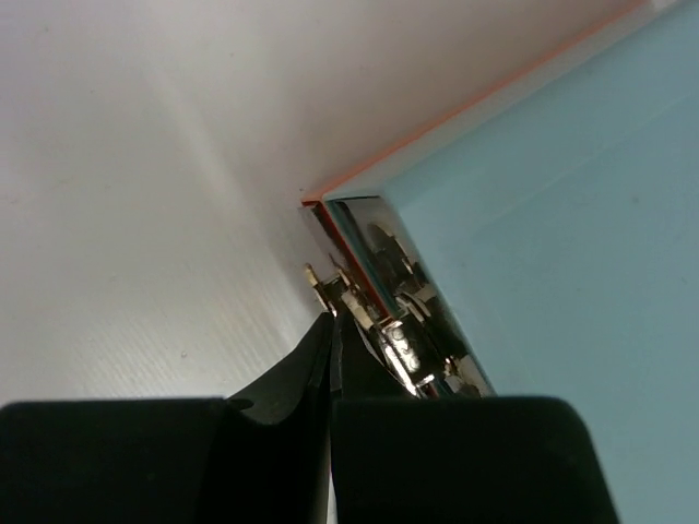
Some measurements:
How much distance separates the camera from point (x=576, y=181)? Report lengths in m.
0.077m
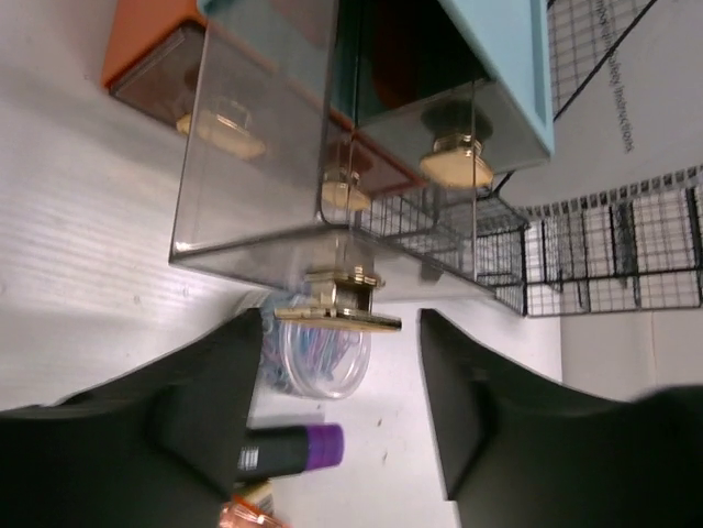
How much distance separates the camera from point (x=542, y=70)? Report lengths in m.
0.217m
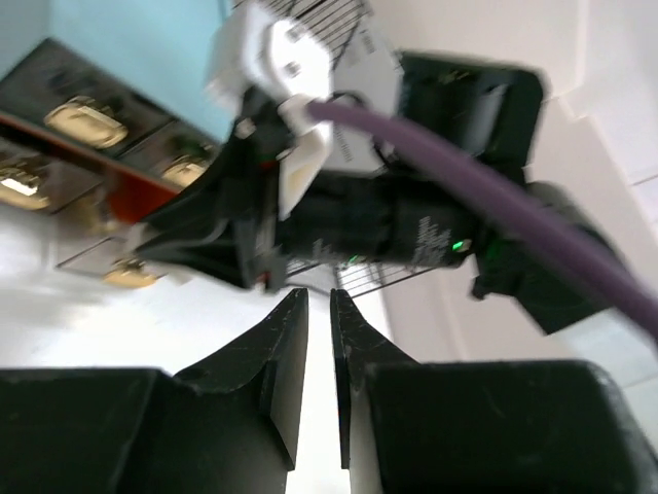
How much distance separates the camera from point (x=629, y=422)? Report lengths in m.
0.031m
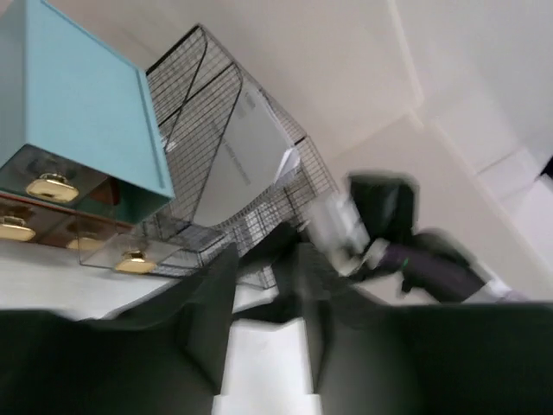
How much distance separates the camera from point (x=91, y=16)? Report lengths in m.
0.538m
